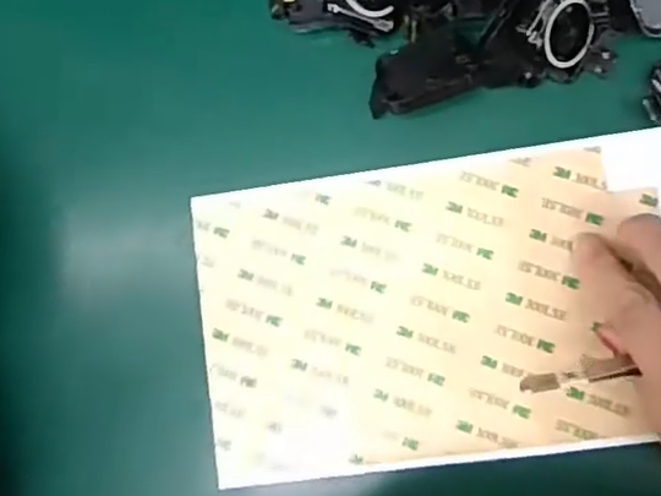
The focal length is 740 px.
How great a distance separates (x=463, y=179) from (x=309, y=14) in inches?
3.93

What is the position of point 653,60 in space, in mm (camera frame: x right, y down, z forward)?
(134, -77, 287)

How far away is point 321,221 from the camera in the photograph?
1.076 feet

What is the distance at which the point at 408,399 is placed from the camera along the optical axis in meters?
0.319

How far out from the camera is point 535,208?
30.5 centimetres

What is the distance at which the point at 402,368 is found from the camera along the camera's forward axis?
32.0cm

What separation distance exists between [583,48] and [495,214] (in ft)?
0.258

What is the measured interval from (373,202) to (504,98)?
0.242ft

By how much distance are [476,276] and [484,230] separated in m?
0.019

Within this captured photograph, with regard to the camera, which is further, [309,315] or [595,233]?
[309,315]

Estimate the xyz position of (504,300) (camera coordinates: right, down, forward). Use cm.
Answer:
(7.3, 2.2, 30.8)

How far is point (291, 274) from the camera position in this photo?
13.04 inches

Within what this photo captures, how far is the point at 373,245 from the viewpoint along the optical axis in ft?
1.056

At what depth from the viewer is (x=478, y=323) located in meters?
0.310

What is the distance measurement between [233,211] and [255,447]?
0.102 metres

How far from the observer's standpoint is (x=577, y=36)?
0.292m

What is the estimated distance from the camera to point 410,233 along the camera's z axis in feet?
1.041

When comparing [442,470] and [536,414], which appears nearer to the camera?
[536,414]

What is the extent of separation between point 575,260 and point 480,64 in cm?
9.1

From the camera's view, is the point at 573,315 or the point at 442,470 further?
the point at 442,470

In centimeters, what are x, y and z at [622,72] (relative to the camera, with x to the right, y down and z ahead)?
(12.3, -7.3, 29.3)
